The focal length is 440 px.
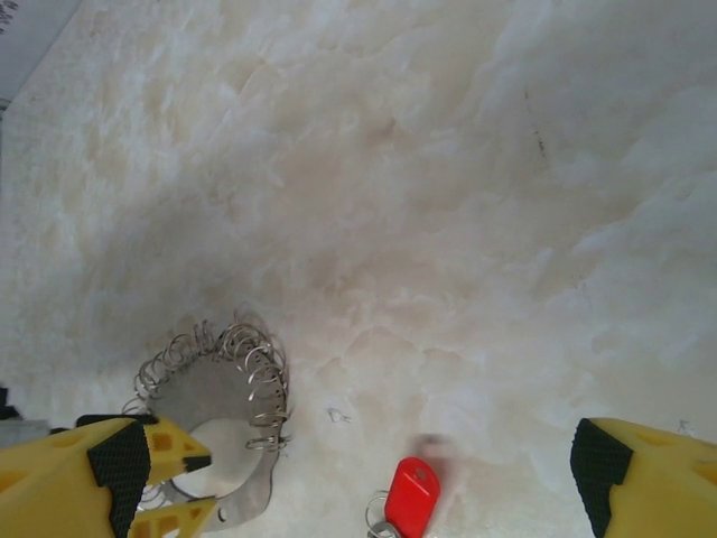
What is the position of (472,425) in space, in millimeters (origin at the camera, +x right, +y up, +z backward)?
(49, -66, -190)

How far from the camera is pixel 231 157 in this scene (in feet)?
1.032

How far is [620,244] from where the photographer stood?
161 millimetres

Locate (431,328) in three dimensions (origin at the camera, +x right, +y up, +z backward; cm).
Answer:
(3.4, -2.6, -20.6)

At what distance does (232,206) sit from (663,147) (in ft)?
0.820

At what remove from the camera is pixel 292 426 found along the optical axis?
25.6 cm

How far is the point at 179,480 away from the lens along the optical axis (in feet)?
1.056

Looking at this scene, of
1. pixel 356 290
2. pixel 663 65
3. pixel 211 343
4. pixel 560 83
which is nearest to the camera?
pixel 663 65

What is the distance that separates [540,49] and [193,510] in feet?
0.892

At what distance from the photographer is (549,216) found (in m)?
0.177

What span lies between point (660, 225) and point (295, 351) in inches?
7.46

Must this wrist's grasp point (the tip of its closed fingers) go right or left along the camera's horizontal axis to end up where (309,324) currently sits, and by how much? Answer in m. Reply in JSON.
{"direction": "left", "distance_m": 0.029}

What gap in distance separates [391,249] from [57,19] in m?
0.635

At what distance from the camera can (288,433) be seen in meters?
0.258

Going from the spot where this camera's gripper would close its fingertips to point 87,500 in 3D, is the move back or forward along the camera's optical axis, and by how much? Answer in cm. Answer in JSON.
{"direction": "back", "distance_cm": 1.8}

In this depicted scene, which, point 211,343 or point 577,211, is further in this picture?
point 211,343

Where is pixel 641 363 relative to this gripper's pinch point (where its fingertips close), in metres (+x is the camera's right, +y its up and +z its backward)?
(0.099, 0.004, -0.061)

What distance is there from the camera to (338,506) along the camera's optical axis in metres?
0.231

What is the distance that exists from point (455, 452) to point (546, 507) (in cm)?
4.0

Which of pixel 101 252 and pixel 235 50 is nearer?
pixel 235 50

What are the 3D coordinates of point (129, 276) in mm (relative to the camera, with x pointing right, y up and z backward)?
(-208, -2, -398)

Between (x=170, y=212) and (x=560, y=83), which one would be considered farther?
(x=170, y=212)

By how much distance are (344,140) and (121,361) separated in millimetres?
294

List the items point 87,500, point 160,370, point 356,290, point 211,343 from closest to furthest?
point 87,500
point 356,290
point 211,343
point 160,370

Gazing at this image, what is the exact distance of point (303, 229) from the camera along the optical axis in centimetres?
26.4

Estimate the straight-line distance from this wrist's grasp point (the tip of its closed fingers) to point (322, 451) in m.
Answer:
0.162

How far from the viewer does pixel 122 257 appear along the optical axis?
40.8 cm
